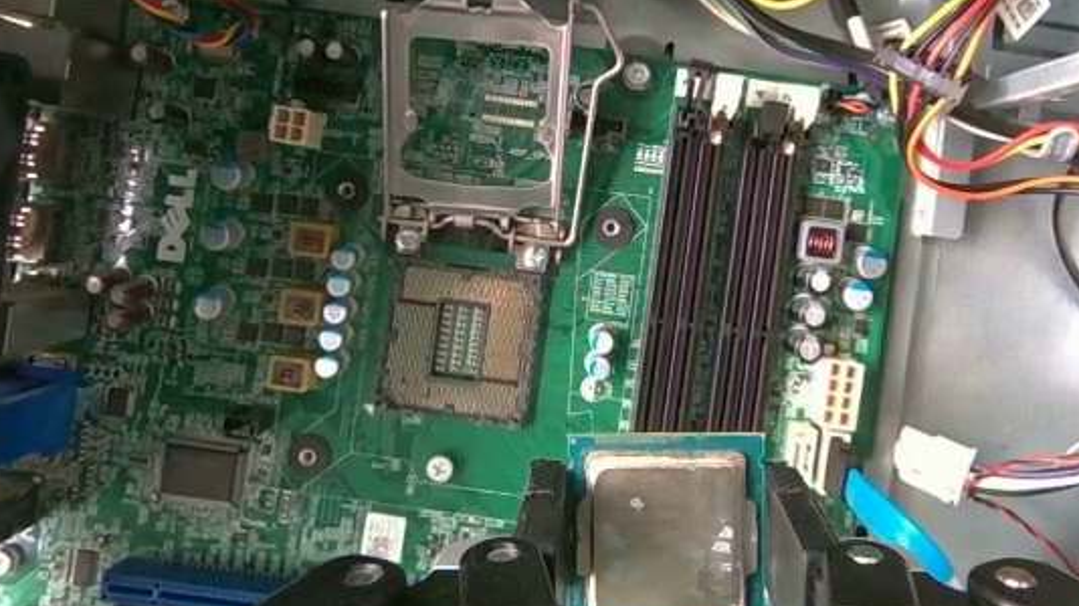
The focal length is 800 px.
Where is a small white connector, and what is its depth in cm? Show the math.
Location: (930, 461)
Edges: (894, 452), (966, 478)
Size in the image = √((966 − 894)² + (478 − 452)²) = 77 px
Physical size ≈ 2.0 cm
Distance = focal length × physical size ÷ size in the image = 800 × 2.0 ÷ 77 = 20.8 cm
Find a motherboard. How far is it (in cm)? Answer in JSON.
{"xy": [374, 263], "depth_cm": 22.1}
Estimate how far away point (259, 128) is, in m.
0.223
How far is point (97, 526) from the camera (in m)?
0.218
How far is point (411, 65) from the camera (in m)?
0.224
